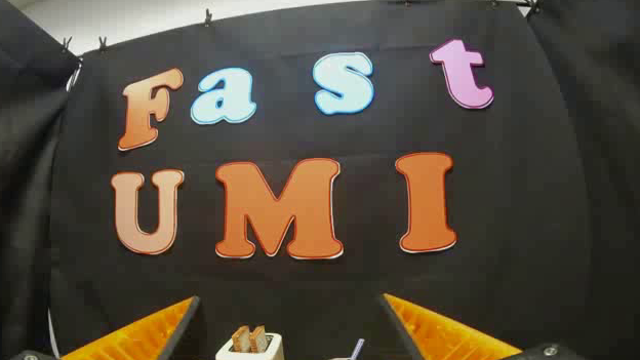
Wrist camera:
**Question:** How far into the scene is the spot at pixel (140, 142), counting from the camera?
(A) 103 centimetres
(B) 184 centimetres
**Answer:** (A) 103 centimetres

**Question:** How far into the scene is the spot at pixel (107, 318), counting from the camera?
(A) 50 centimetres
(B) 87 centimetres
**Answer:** (B) 87 centimetres

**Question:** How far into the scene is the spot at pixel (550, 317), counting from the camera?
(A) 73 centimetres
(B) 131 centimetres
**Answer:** (A) 73 centimetres

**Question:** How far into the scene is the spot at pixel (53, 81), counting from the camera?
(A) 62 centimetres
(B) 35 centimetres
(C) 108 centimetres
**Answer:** (C) 108 centimetres

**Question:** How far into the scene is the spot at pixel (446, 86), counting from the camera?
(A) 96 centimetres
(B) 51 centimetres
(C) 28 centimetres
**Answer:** (A) 96 centimetres

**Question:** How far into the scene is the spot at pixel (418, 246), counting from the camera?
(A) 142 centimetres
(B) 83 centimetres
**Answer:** (B) 83 centimetres

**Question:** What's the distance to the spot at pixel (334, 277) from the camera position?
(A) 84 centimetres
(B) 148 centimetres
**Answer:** (A) 84 centimetres

